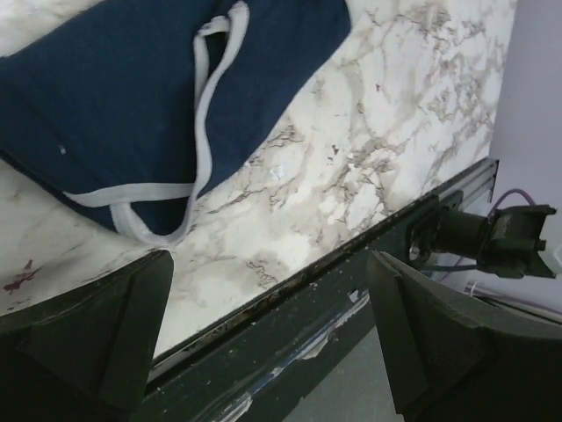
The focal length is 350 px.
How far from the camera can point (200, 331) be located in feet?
0.726

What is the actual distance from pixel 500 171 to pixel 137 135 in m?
0.752

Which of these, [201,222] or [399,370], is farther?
[201,222]

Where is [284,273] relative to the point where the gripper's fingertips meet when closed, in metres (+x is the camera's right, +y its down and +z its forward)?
(0.007, 0.027, 0.122)

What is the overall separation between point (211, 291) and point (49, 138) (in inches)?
5.09

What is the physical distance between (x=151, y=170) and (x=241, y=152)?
5.3cm

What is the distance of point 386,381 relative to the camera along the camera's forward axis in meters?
0.517

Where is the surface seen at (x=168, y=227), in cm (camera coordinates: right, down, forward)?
(-5.9, 0.6, 17.5)

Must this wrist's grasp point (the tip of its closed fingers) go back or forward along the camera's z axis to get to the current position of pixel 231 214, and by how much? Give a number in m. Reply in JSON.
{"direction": "forward", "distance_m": 0.067}

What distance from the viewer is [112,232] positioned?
16.3 cm

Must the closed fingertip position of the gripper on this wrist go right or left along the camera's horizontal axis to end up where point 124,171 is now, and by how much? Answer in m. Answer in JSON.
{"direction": "left", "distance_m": 0.063}

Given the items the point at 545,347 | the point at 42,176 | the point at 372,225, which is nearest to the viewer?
the point at 545,347

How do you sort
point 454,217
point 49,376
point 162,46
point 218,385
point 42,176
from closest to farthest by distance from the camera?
point 49,376 < point 42,176 < point 162,46 < point 218,385 < point 454,217

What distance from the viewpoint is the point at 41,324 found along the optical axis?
0.231 feet

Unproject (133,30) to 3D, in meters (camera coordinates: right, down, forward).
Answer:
(-0.061, -0.075, 0.139)

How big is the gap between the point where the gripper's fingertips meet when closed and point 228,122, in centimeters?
8.0

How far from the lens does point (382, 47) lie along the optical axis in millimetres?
298

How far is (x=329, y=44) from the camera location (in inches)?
8.63

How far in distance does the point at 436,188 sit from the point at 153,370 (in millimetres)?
435

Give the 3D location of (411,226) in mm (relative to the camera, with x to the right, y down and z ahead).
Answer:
(162, 14, 438)

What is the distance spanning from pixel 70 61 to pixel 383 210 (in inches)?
12.51

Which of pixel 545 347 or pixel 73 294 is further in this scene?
pixel 73 294

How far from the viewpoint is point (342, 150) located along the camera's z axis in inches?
11.46

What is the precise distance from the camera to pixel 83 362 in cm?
8.2

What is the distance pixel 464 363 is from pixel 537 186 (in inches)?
29.78

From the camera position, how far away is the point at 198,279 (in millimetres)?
209

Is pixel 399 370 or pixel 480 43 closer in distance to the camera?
pixel 399 370
